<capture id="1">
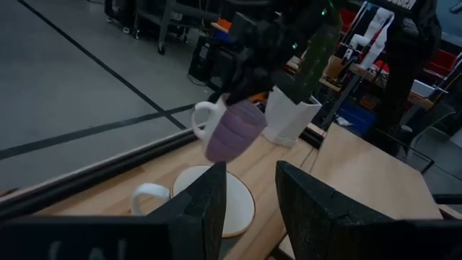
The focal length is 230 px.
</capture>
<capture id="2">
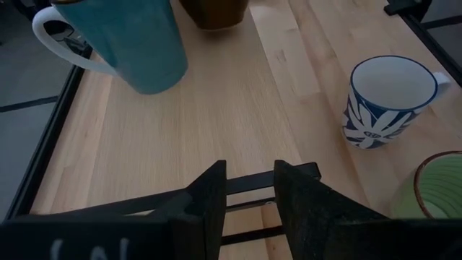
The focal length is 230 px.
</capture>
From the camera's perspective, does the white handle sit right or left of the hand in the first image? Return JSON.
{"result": "left"}
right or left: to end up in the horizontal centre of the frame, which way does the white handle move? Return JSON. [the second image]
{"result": "right"}
